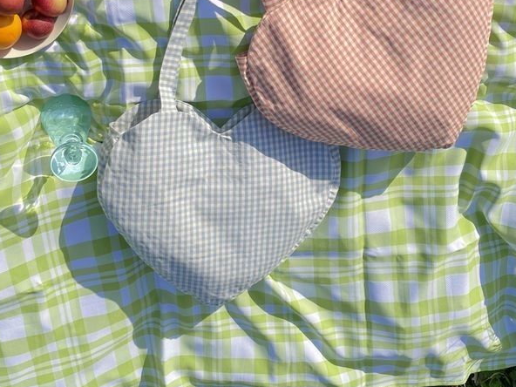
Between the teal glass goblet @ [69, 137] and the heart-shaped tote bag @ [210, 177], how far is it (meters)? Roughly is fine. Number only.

0.23

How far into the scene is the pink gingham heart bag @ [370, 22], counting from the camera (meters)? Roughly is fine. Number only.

1.35

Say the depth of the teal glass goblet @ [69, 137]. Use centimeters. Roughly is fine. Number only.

143

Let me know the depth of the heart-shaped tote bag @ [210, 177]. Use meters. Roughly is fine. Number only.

1.40

